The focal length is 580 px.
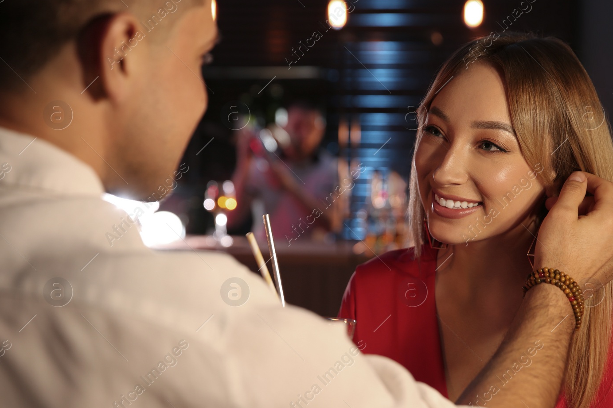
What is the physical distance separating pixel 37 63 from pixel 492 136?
101 centimetres

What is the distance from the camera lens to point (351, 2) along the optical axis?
4986 millimetres

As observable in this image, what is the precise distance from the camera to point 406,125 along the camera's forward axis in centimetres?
524

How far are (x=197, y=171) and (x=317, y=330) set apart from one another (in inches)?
267

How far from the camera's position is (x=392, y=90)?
5205mm

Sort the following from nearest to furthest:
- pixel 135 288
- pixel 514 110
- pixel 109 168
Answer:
pixel 135 288
pixel 109 168
pixel 514 110

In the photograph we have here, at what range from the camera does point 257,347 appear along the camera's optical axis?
1.75 ft

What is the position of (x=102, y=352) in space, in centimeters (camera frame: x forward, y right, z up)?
(51, -18, -13)

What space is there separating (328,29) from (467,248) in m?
4.54

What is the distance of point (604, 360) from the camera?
4.03 ft

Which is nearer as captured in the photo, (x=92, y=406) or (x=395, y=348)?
(x=92, y=406)

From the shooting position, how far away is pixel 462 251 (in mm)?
1569

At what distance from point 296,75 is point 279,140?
6.53ft

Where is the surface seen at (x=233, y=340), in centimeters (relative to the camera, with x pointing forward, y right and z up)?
(53, -7, -12)

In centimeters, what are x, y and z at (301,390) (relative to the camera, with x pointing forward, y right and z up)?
(55, 0, -18)

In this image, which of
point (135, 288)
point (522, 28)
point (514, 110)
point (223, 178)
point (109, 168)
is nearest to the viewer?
point (135, 288)

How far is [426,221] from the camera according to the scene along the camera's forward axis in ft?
5.43

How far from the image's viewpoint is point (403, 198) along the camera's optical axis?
13.5 ft

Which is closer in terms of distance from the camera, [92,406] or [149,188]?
[92,406]

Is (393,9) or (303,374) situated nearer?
(303,374)

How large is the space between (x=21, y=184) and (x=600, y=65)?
495cm

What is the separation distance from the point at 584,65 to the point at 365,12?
190 cm

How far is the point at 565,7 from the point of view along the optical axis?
497cm
